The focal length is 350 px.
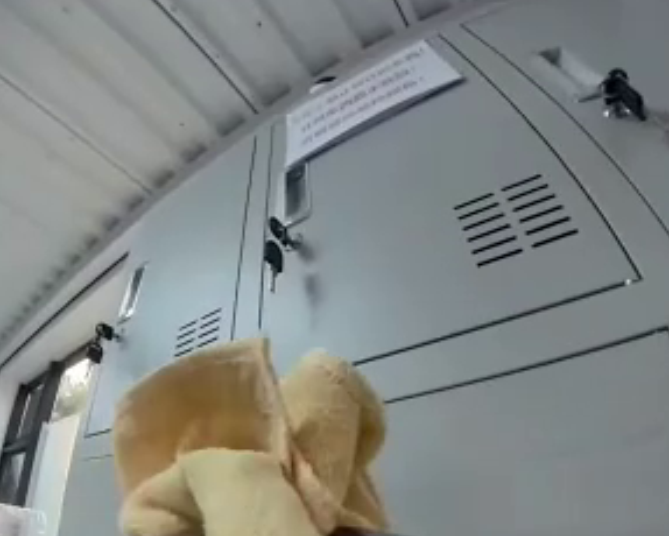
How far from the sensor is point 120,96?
1376 millimetres

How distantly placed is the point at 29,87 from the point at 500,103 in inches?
73.00

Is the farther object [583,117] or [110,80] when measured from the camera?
[110,80]

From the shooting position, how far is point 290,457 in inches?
3.52

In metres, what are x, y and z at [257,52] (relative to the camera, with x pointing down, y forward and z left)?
(-0.898, 1.378, 0.290)

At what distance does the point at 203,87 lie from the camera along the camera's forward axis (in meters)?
1.44

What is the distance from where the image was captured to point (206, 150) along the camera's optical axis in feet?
5.45

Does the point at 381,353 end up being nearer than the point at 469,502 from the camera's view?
No

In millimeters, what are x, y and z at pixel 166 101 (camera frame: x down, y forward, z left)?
(-768, 1445, 713)

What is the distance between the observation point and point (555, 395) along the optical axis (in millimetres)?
155

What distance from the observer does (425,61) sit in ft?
1.35

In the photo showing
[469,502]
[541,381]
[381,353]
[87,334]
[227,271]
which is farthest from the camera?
[87,334]

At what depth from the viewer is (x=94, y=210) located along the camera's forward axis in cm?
177.9

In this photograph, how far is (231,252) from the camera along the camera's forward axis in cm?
38.0

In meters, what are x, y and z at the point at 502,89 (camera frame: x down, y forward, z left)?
(-0.170, 0.316, -0.156)

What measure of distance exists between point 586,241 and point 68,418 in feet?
8.91

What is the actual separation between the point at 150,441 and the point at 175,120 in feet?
5.69

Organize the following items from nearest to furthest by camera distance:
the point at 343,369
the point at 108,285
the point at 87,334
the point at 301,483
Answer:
the point at 301,483
the point at 343,369
the point at 108,285
the point at 87,334

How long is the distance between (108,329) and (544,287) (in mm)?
476

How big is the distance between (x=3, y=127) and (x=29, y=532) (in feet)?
6.11

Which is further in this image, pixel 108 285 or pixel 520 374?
pixel 108 285

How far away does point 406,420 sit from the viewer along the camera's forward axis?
0.18 meters

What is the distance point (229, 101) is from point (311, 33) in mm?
445
